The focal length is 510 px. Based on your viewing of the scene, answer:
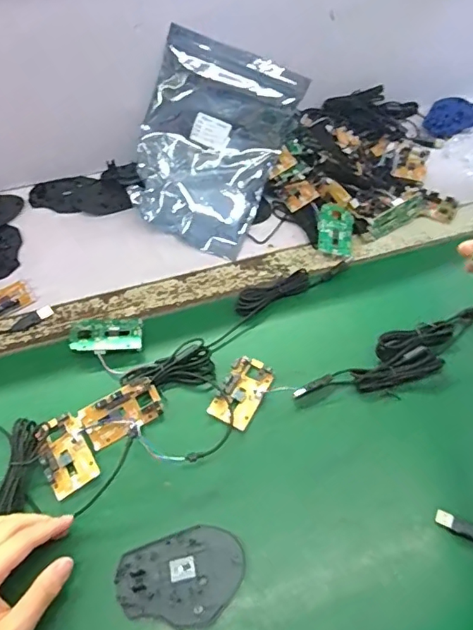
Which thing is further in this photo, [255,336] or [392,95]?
[392,95]

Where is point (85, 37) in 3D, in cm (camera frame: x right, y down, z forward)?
(-20.0, -36.7, 63.6)

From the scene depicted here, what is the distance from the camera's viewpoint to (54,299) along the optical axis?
0.631 meters

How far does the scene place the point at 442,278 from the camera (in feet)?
2.108

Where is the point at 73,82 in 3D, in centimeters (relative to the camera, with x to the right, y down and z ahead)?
(-23.0, -32.9, 68.6)

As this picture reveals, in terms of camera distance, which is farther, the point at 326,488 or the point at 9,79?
the point at 9,79

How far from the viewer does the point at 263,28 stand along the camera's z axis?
0.666 m

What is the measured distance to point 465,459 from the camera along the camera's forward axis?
520 millimetres

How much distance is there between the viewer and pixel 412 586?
0.451m

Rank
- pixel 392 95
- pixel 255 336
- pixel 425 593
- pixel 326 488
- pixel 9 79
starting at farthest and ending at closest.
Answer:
pixel 392 95, pixel 9 79, pixel 255 336, pixel 326 488, pixel 425 593

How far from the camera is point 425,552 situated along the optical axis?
46.7 centimetres

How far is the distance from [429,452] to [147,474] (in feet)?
0.935

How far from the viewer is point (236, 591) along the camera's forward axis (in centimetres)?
46.2

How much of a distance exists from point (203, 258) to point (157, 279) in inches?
2.64

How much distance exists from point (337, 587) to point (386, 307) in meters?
0.305

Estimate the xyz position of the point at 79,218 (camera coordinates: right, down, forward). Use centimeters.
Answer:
(-22.7, -14.0, 72.1)

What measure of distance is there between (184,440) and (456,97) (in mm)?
742

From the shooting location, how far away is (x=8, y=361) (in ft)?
1.925

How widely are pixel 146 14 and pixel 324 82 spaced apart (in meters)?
0.291

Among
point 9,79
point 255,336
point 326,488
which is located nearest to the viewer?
point 326,488

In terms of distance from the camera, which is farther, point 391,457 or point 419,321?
point 419,321

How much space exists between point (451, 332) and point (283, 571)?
0.309m

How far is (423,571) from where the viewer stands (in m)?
0.457
